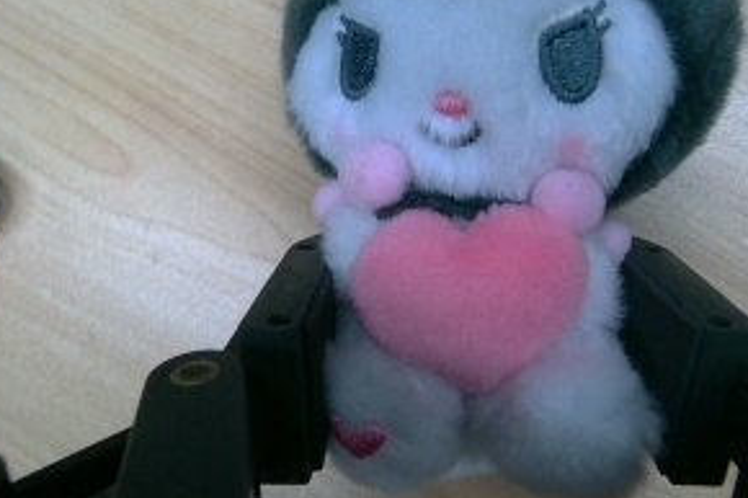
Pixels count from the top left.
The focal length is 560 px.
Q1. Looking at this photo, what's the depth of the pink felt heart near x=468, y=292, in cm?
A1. Around 7.2 centimeters.

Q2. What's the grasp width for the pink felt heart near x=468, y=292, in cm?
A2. Around 2.9 centimeters.

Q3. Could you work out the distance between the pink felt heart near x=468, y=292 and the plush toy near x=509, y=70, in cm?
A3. Around 2.9 centimeters.

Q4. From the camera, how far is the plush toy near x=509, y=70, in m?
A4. Around 0.073 meters.

